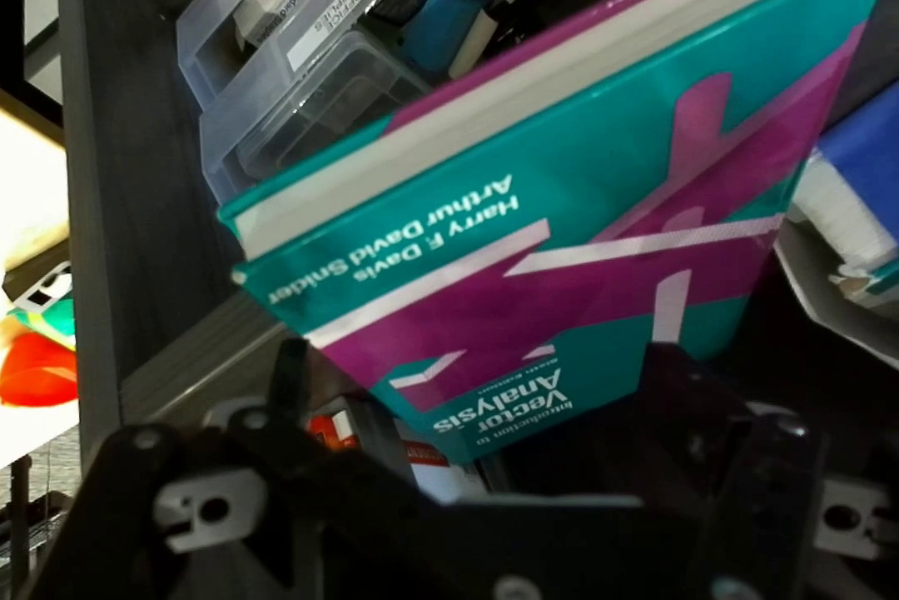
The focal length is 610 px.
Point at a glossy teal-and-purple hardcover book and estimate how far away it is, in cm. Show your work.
Pixel: (541, 208)
Edges: (324, 353), (841, 79)
Size in pixels = sqrt((841 - 324)^2 + (353 - 79)^2) = 585 px
True size ≈ 15.4 cm
Distance from the camera = focal length * true size / size in pixels = 610 * 15.4 / 585 = 16.1 cm
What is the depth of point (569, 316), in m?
0.222
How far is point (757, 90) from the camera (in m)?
0.146
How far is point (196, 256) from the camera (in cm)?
34.1
